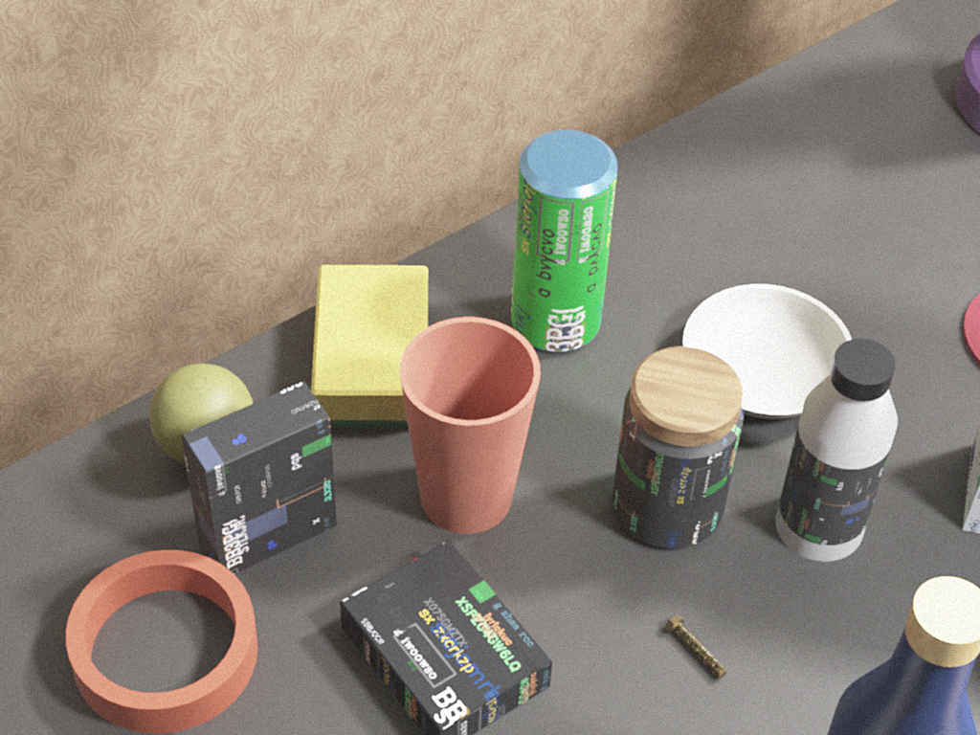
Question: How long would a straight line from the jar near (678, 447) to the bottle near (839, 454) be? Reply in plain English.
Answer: The distance separating the jar near (678, 447) and the bottle near (839, 454) is roughly 81 mm.

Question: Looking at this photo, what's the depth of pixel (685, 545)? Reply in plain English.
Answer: From the viewpoint of this photo, pixel (685, 545) is 1005 mm away.

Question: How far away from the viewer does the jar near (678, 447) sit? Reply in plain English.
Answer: In this image, the depth of the jar near (678, 447) is roughly 944 mm.

